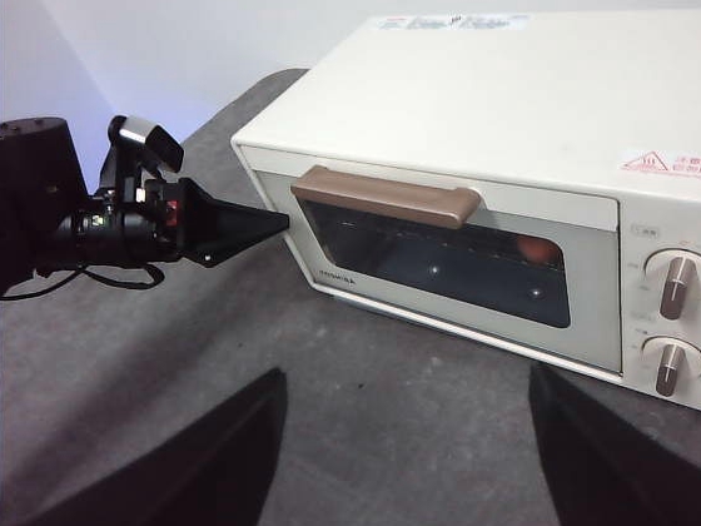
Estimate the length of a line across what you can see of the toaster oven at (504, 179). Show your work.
Real size ≈ 26.4 cm
Edge pixels: (468, 337), (543, 13)
Size in the image = √((543 − 468)² + (337 − 13)²) = 333 px
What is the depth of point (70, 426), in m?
0.533
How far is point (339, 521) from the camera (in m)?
0.405
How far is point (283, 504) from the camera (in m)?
0.425
